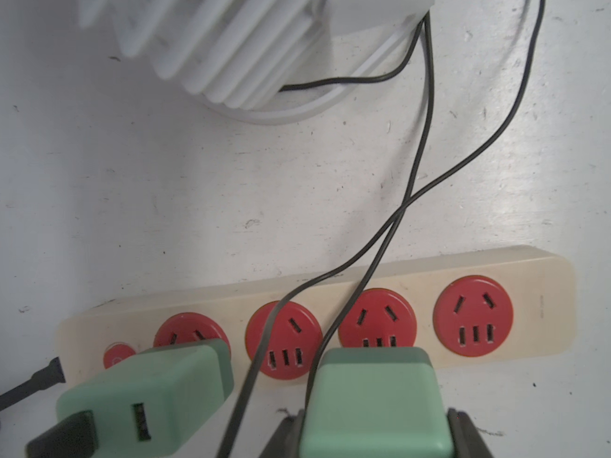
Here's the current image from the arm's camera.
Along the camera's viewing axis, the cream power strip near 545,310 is 13.4cm out.
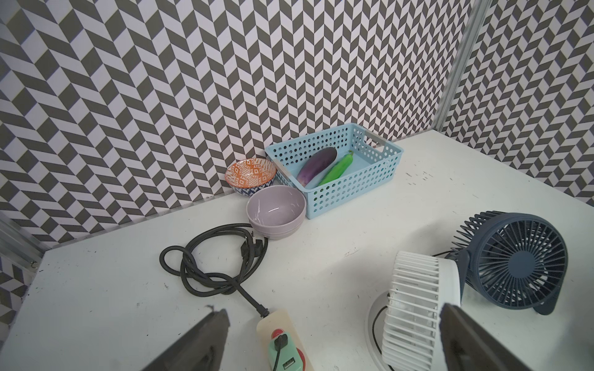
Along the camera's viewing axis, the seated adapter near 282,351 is 24.5cm out.
